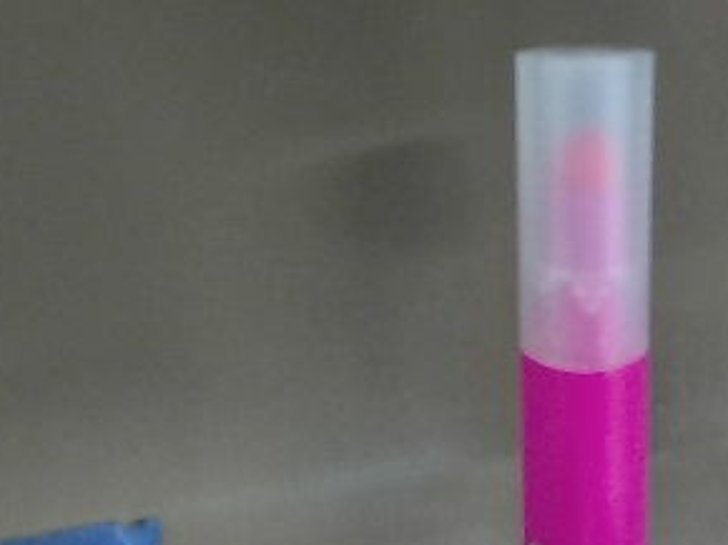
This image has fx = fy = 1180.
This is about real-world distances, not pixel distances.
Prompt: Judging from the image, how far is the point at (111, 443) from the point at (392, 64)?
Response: 7.0 centimetres

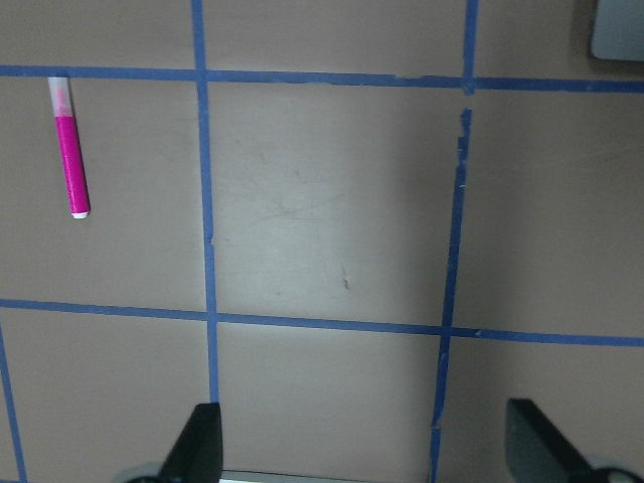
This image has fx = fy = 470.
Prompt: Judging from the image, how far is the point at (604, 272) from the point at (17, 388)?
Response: 64.9 centimetres

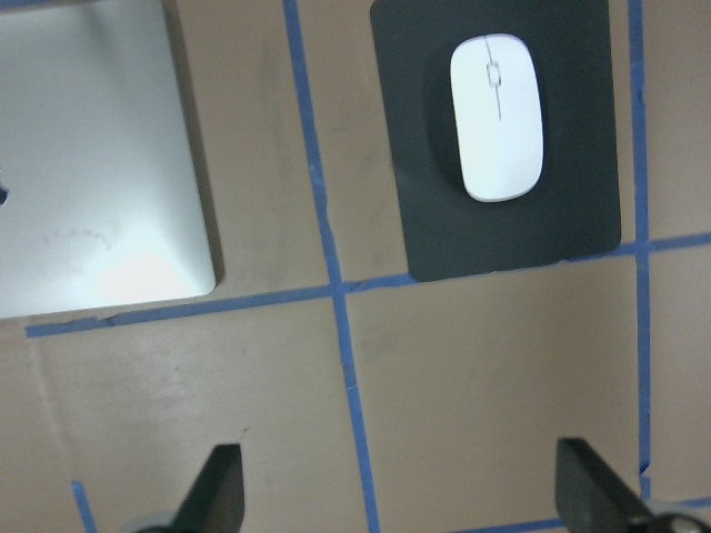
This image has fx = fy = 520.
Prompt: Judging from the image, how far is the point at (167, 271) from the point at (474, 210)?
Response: 23.4 centimetres

